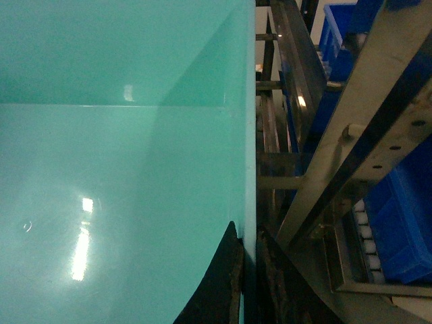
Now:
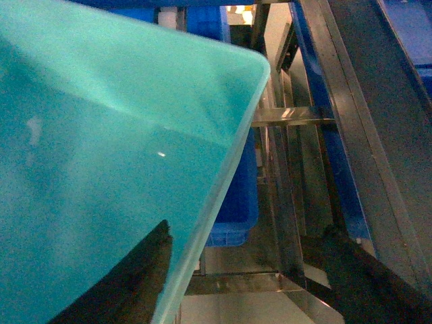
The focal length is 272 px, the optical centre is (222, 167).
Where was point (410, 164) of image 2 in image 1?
[310, 91]
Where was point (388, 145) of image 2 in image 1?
[302, 86]
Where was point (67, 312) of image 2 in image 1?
on the gripper
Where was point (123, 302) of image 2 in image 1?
on the gripper
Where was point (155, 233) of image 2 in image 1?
on the gripper
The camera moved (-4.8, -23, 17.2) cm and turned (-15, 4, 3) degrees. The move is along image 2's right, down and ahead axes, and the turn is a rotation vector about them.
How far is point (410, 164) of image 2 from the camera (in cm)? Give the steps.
In image 1: (310, 91)
Lens distortion: small
With the camera's turn undone = (310, 91) rotated by (15, -4, -3) degrees = (292, 4)
Shift in y = 4 - 164 = -160 px
Pixels from centre = 4 - 167 = -163 px
Depth = (focal length * move down - pixels from centre * move ahead) / shift = (272 * (-23) - (-163) * 17.2) / (-160) = (-6256 - (-2803.6)) / (-160) = -3452.4 / (-160) = 21.6 cm
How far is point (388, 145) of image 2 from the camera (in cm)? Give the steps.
In image 1: (302, 86)
Lens distortion: small
With the camera's turn undone = (302, 86) rotated by (15, -4, -3) degrees = (284, -2)
Shift in y = -2 - 145 = -147 px
Pixels from centre = -2 - 167 = -169 px
Depth = (focal length * move down - pixels from centre * move ahead) / shift = (272 * (-23) - (-169) * 17.2) / (-147) = (-6256 - (-2906.8)) / (-147) = -3349.2 / (-147) = 22.8 cm
